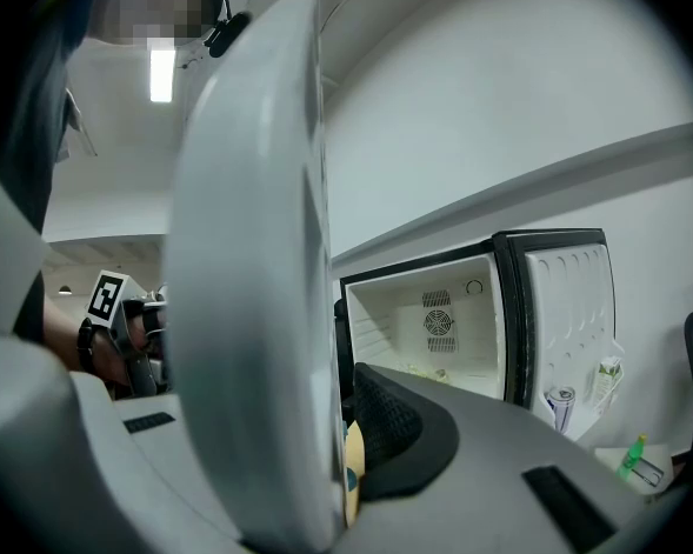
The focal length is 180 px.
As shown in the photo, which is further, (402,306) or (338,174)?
(338,174)

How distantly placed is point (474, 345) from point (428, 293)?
217 mm

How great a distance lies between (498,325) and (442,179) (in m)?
0.75

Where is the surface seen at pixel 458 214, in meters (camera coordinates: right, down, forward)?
(0.565, -0.318, 0.794)

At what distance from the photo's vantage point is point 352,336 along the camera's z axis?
20.03 inches

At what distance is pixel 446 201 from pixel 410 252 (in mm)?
378

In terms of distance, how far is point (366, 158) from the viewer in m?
1.09

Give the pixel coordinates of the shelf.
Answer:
(261,326)

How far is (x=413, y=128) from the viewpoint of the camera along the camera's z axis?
801 millimetres

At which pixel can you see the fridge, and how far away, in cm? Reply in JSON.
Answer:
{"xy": [437, 326], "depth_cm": 53.3}

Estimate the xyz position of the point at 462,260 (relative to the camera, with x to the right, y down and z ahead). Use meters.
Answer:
(0.224, -0.033, 0.308)

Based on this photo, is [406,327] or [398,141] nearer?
[406,327]

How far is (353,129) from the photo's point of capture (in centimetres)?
115.8

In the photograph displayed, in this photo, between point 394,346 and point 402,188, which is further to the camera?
point 402,188

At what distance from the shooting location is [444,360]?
51.4cm

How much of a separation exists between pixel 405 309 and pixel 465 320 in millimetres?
207

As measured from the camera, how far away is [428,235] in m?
0.94

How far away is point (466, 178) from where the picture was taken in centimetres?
64.6

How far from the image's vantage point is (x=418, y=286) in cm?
58.3
